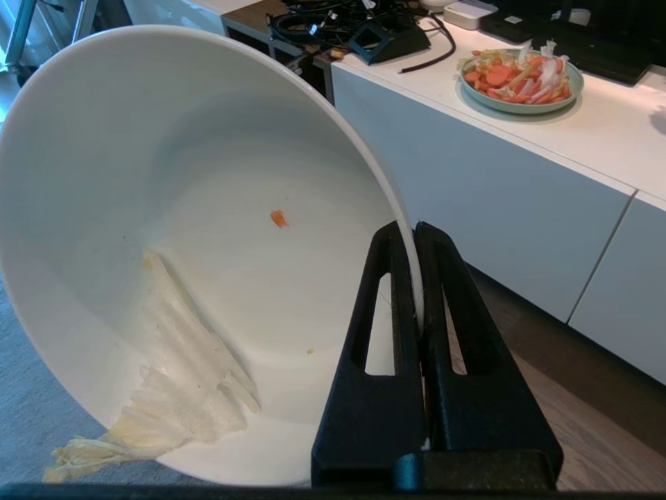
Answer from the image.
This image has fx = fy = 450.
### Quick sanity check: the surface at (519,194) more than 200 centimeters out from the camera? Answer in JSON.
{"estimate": false}

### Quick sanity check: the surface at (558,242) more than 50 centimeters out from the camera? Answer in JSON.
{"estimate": true}

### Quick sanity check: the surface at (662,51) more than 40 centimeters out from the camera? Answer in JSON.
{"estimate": true}

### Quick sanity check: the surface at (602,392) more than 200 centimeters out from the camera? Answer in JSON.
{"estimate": false}

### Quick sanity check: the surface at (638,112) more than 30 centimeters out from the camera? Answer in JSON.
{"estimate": true}

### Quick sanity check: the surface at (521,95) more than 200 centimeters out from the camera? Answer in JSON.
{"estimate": false}

